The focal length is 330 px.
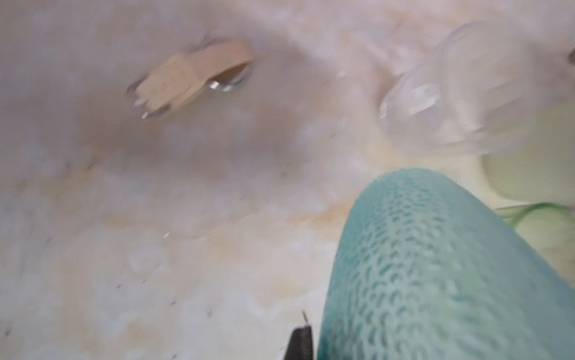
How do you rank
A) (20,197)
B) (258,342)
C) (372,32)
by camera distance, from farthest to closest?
(372,32) > (258,342) > (20,197)

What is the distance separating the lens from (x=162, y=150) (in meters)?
0.201

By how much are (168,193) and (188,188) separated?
0.036ft

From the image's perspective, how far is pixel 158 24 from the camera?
0.673 ft

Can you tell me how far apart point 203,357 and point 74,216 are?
0.322 ft

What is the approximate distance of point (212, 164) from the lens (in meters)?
0.209

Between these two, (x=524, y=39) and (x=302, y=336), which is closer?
(x=302, y=336)

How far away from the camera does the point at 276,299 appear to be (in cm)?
21.4

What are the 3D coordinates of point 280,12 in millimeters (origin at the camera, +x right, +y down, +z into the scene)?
(-4, -110, 230)

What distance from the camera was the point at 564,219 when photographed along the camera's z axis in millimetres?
174

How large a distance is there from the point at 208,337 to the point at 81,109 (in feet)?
0.447

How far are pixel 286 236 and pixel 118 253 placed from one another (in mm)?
94

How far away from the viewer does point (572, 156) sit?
195 millimetres

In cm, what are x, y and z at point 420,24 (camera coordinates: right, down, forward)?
(11.4, -12.4, 26.7)

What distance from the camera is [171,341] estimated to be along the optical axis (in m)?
0.196

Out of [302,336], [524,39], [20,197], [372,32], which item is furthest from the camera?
[524,39]

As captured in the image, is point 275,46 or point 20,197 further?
point 275,46

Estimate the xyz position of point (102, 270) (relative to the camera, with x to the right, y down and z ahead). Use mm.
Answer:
(-95, 43, 189)

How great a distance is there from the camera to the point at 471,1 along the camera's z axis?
0.945 ft

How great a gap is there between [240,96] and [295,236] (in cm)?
9.2

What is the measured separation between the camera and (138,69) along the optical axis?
0.656ft

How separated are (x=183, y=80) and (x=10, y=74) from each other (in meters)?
0.087

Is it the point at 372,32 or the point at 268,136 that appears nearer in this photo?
the point at 268,136
